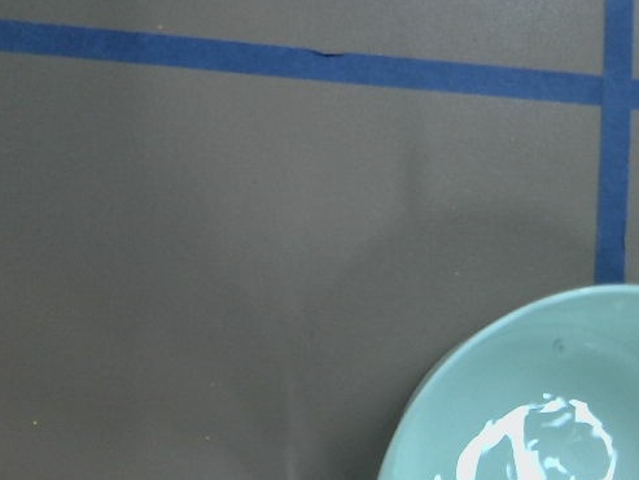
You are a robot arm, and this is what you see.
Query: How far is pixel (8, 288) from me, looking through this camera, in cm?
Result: 18.3
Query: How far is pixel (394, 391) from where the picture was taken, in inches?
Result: 7.4
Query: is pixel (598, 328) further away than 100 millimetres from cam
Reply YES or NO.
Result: YES
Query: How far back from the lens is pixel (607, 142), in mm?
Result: 192
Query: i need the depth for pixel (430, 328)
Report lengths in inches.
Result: 7.4
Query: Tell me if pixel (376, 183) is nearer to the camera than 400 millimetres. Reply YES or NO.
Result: YES
